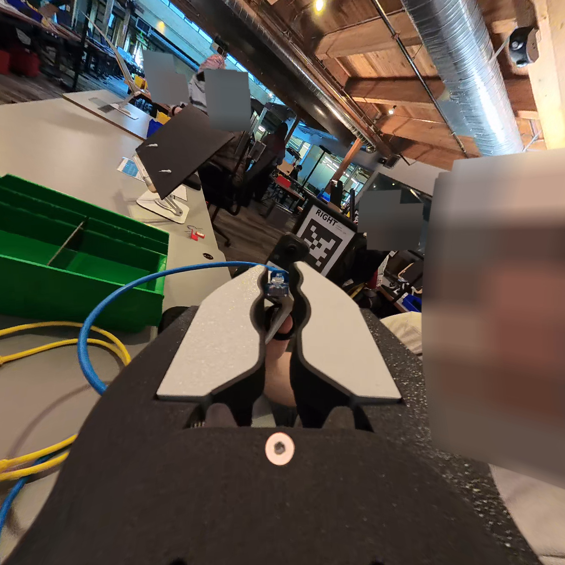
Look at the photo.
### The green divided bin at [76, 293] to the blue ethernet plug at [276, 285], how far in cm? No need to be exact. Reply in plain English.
Roughly 32 centimeters in a straight line.

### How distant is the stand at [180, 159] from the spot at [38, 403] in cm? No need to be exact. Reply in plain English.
I'd say 73 centimeters.

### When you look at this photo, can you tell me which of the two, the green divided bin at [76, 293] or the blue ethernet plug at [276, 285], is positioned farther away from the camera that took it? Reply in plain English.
It's the green divided bin.

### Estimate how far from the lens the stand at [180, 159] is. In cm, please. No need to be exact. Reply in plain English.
I'd say 76 centimeters.

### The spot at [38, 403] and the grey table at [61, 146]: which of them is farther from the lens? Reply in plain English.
The farther one is the grey table at [61, 146].

